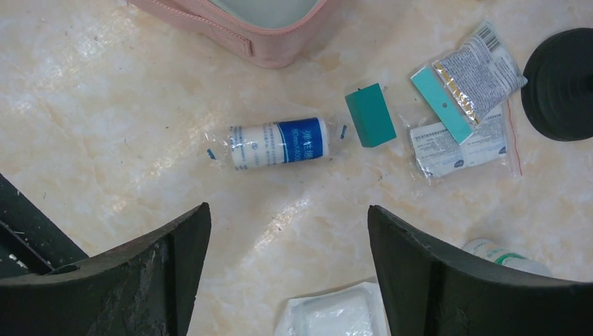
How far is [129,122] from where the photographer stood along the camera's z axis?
0.258 metres

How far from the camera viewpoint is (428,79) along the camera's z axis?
0.912ft

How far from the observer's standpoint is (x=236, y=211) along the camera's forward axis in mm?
277

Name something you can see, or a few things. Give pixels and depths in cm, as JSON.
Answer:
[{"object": "bandage roll", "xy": [278, 143], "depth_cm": 24.6}]

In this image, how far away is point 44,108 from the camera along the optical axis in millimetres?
249

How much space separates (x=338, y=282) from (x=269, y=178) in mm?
124

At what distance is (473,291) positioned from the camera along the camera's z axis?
0.062 meters

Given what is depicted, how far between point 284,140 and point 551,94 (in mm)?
266

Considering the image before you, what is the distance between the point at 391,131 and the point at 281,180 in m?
0.107

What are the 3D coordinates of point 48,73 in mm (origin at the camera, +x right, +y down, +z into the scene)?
(-205, -79, 247)

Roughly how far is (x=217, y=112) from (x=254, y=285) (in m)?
0.164

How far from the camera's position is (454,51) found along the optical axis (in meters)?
0.288

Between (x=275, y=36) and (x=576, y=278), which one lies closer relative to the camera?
(x=275, y=36)

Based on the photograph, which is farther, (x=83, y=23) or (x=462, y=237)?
(x=462, y=237)

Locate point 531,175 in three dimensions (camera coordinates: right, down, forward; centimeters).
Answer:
(24.5, 0.6, 31.2)

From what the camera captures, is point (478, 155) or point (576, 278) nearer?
point (478, 155)

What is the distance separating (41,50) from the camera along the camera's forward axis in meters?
0.244

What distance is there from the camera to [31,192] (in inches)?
9.98
